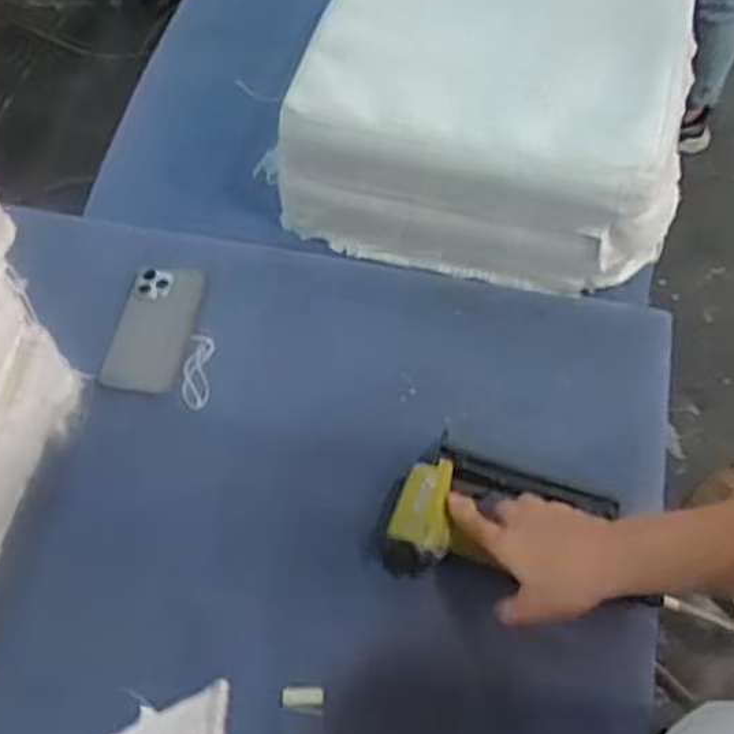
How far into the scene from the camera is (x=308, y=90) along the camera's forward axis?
38.84 inches

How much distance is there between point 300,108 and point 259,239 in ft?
0.575

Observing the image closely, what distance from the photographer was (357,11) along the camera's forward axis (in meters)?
1.060

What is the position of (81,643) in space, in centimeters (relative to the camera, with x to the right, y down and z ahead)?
(-26.6, 25.7, 81.0)

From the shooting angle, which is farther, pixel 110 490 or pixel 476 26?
pixel 476 26

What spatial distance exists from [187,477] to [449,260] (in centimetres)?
41.4

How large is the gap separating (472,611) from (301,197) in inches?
21.50

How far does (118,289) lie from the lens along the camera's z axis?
1.071 m

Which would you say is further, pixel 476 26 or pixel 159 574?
pixel 476 26

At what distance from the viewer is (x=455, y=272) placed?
42.24 inches

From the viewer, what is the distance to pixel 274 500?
0.899 m

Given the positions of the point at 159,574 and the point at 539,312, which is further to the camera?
the point at 539,312

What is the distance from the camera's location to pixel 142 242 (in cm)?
108.2

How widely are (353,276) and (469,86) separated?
0.272 m

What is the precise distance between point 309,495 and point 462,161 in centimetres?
39.2

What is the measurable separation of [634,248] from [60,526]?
68.4 cm

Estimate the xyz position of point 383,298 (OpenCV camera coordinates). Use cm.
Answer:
(1.9, -7.7, 97.4)

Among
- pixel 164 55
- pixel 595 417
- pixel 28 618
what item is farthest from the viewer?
pixel 164 55

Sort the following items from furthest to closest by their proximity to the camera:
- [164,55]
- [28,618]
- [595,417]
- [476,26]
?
1. [164,55]
2. [476,26]
3. [595,417]
4. [28,618]

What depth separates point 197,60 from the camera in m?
1.312

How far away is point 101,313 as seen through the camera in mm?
1069

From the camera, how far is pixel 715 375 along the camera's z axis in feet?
6.198

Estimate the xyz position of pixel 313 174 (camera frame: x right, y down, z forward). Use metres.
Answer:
(-0.064, -0.233, 1.036)
